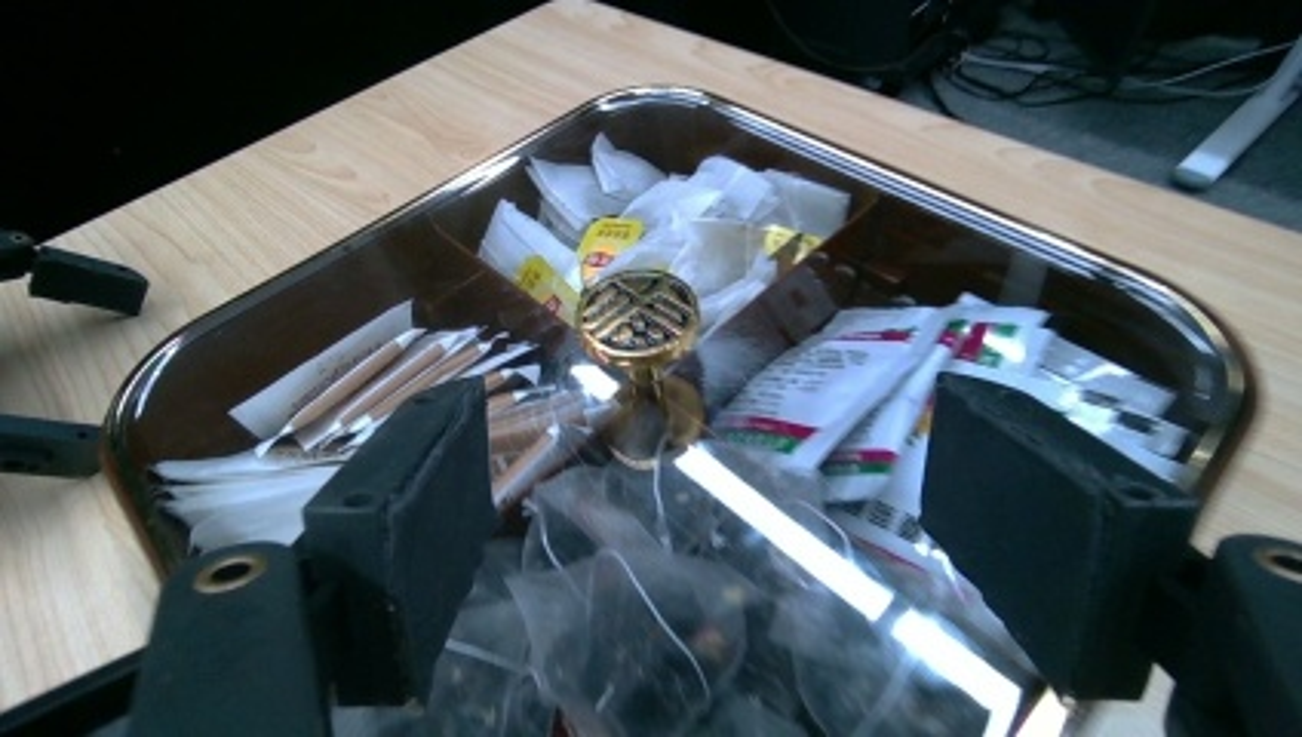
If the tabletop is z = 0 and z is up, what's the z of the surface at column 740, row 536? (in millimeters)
About 56 mm
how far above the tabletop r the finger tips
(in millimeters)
About 118 mm
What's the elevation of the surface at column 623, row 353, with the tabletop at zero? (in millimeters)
About 82 mm
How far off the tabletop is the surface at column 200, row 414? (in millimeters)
About 44 mm
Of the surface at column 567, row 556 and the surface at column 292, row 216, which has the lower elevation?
The surface at column 292, row 216
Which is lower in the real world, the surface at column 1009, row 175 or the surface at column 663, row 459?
The surface at column 1009, row 175
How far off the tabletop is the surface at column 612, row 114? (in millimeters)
About 56 mm
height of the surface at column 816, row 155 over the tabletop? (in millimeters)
About 57 mm
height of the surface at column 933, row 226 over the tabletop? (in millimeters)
About 50 mm
